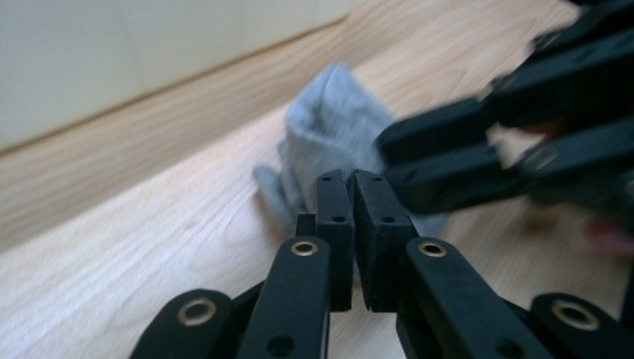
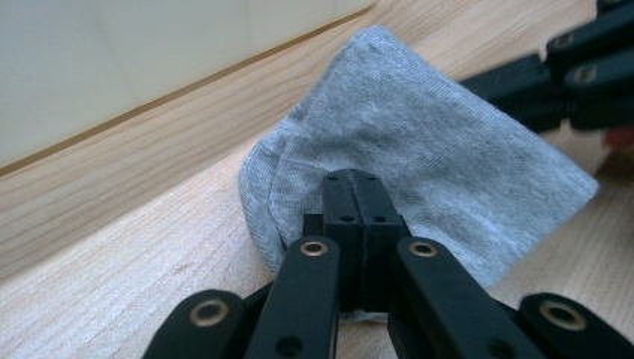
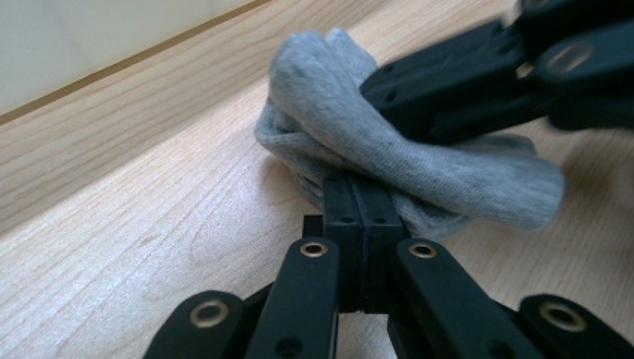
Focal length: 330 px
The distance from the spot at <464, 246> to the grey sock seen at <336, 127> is 0.072 m.
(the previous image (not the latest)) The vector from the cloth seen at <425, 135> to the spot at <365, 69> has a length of 0.025 m.
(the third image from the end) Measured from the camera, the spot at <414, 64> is 0.224 m away.
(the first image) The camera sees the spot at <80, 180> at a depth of 0.132 m.
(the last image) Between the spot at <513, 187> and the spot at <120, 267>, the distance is 0.110 m.
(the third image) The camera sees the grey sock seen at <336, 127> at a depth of 0.073 m.
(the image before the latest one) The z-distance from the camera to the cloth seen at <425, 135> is 0.091 m.
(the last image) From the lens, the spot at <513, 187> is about 0.072 m away.
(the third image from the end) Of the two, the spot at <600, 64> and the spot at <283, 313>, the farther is the spot at <600, 64>.
